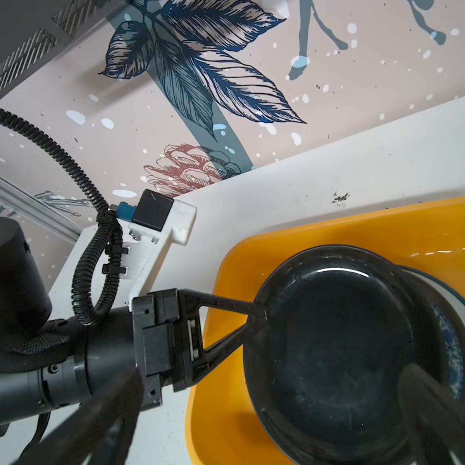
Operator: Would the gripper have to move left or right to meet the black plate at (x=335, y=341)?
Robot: It's right for the black plate at (x=335, y=341).
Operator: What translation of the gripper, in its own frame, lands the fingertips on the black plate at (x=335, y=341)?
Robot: Go 51 mm right, 80 mm down and 87 mm forward.
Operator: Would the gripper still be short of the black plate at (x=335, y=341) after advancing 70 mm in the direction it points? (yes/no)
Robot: yes
